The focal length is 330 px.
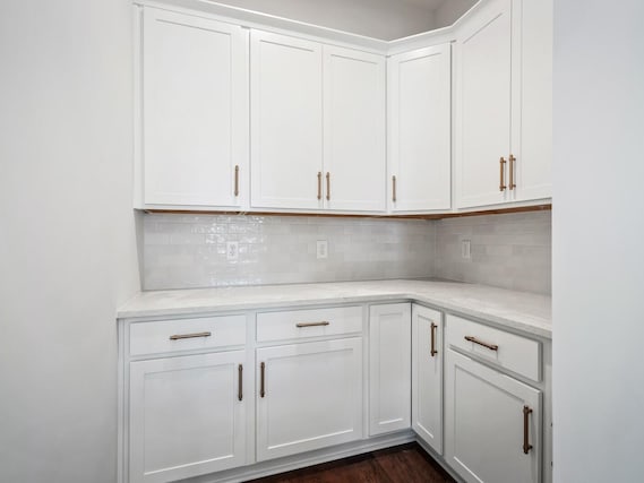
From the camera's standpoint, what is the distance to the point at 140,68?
5.51 ft

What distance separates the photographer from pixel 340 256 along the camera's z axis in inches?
92.4

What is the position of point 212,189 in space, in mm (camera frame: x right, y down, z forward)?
(-586, -279, 1789)

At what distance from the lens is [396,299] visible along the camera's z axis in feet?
5.96

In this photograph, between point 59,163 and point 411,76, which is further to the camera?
point 411,76

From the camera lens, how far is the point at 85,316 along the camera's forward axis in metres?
1.02

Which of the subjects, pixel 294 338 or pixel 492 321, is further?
pixel 294 338

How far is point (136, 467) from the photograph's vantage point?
1438mm

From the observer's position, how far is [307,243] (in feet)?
7.46

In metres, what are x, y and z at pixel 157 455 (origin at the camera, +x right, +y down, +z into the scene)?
(-0.71, 0.93, 1.46)

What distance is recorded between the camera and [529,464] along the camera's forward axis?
1.13 metres

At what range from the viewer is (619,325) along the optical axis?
461 millimetres

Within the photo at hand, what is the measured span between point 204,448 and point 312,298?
831 mm

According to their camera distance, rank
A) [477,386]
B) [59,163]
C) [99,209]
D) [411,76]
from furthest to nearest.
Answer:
[411,76], [477,386], [99,209], [59,163]

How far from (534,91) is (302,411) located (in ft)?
6.08

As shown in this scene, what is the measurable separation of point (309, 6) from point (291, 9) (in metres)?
0.14

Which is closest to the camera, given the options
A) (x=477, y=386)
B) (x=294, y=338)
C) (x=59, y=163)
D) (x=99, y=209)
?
(x=59, y=163)

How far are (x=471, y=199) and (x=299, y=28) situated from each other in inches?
54.5

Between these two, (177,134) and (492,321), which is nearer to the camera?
(492,321)

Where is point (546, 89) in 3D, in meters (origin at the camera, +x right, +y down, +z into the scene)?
(0.96, -0.65, 1.37)

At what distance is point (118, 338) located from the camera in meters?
1.42

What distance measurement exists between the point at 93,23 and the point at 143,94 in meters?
0.61

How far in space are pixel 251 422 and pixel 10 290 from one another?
123 cm
